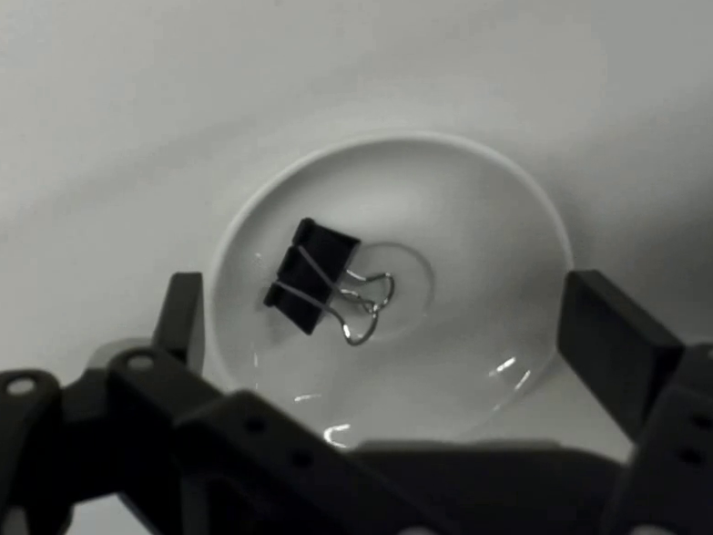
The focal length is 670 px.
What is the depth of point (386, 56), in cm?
20.1
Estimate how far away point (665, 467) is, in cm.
8.2
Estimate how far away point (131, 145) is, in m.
0.208
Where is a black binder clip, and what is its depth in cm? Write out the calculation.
Position in the image: (318, 258)
Endpoints: (311, 334), (355, 238)
Span in the image = √((355 − 311)² + (334 − 238)²) = 106 px
Real span ≈ 3.5 cm
Distance from the camera = focal length × real span ÷ span in the image = 670 × 3.5 ÷ 106 = 22.1 cm
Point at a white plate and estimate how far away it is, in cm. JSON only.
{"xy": [452, 219], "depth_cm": 21.4}
